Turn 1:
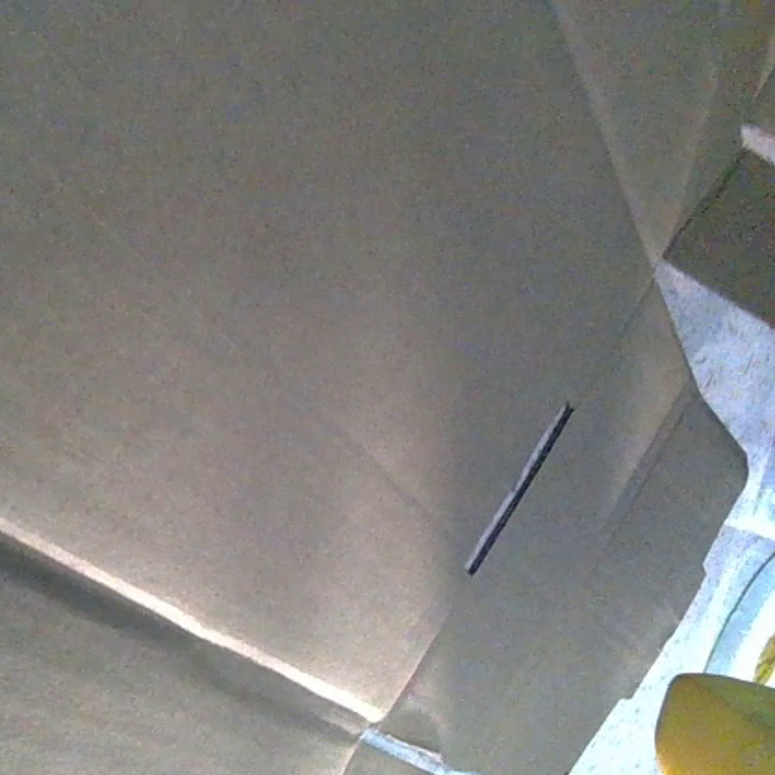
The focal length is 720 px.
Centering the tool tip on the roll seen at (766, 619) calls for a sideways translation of 243 millimetres right.
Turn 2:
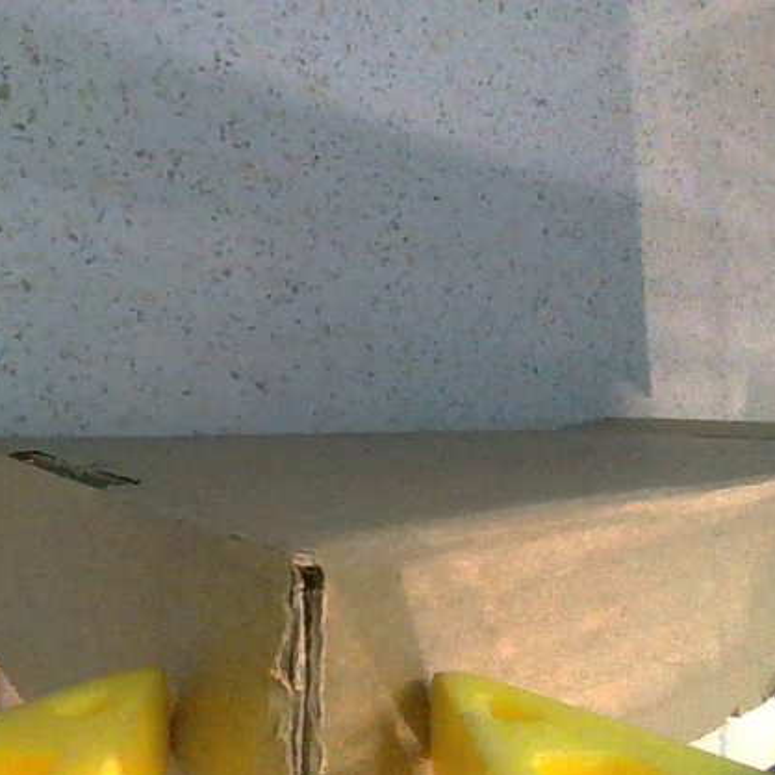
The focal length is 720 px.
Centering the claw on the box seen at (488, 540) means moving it 26 millimetres right and 16 millimetres up.
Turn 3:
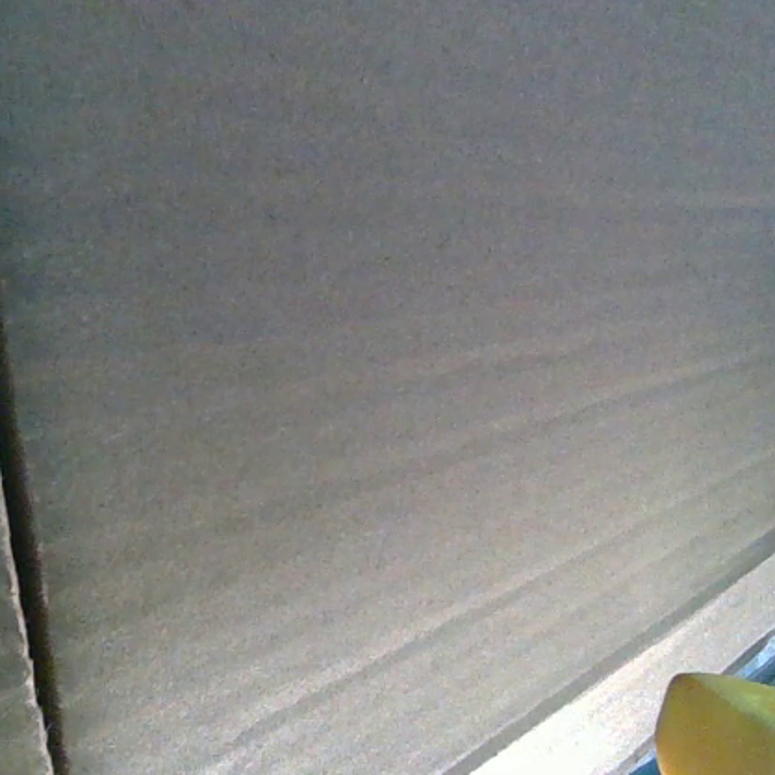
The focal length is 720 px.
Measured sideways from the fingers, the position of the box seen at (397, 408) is 21 millimetres right.
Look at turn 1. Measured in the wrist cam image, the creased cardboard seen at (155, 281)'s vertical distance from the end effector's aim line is 42 millimetres up.
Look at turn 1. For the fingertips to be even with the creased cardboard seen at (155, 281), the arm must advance 51 millimetres.
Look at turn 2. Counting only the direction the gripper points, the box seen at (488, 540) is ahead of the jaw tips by 16 millimetres.
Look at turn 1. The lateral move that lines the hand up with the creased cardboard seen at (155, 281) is 24 millimetres left.
